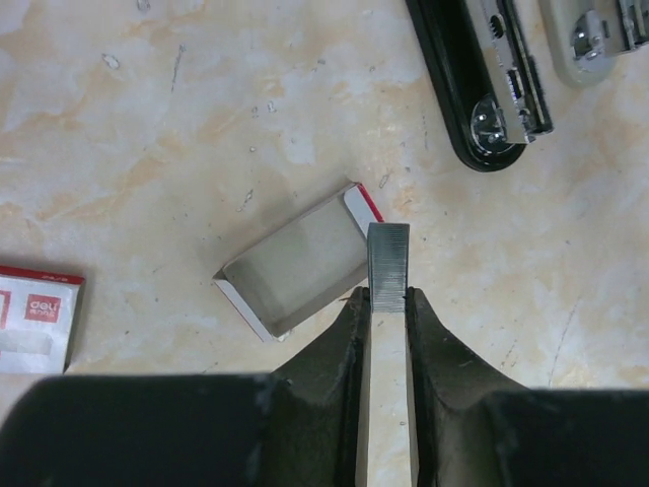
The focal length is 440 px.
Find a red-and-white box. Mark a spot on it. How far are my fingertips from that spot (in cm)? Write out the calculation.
Where the fingertips would meet: at (389, 300), depth ≈ 14.9 cm
Red-and-white box: at (13, 303), depth ≈ 15.7 cm
Ahead = object depth − fingertip depth = 15.7 − 14.9 = 0.8 cm
Right of the fingertips ≈ -13.7 cm
Down from the fingertips ≈ 0.3 cm
Total distance = √(ahead² + right² + down²) = √(0.8² + (-13.7)² + 0.3²) = 13.7 cm
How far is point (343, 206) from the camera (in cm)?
20.0
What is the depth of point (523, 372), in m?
0.264
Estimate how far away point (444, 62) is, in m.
0.192
